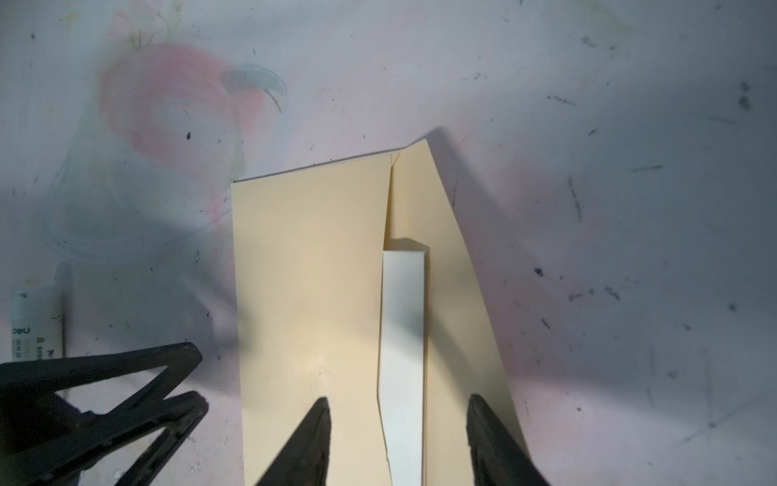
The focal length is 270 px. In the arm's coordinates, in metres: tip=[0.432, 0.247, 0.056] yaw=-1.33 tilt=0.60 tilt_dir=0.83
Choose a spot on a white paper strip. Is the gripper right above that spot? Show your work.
White paper strip: at (403, 336)
Where the gripper would land: (419, 372)
Error right in the image ≈ -0.008 m
Error up in the image ≈ 0.015 m
Image right, in the arm's axes = (cos(yaw), sin(yaw)) = (cos(-1.33), sin(-1.33)) = (0.238, -0.971)
Image up, in the arm's axes = (-sin(yaw), cos(yaw)) = (0.971, 0.238)
Move = error right * image right + error up * image up = -0.008 * (0.238, -0.971) + 0.015 * (0.971, 0.238) = (0.013, 0.011) m
Goal = tip + move = (0.432, 0.247) + (0.013, 0.011) = (0.445, 0.258) m
Distance to move = sqrt(0.013^2 + 0.011^2) = 0.017 m
Lined up (within 0.02 m)? 0.017 < 0.02, so yes
